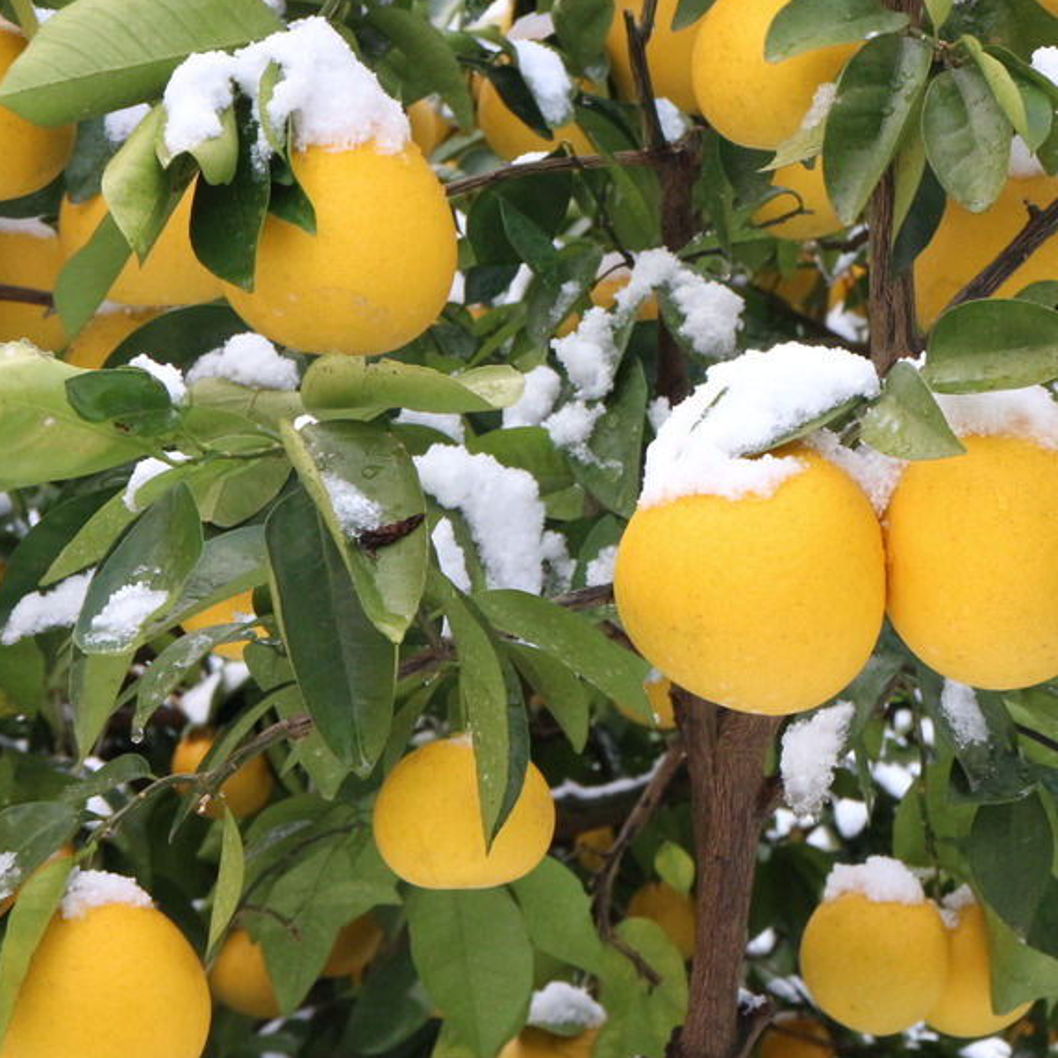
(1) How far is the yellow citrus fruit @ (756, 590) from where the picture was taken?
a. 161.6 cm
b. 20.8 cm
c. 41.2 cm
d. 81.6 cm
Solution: d
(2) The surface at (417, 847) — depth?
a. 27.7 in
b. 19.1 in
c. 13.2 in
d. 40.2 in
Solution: d
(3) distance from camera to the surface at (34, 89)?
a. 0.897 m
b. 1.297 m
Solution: a
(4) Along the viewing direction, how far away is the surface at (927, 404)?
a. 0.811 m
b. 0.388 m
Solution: a
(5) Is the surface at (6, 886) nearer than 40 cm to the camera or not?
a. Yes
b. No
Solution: b
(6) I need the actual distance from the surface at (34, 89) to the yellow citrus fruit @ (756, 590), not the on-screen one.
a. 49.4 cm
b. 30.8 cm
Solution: b
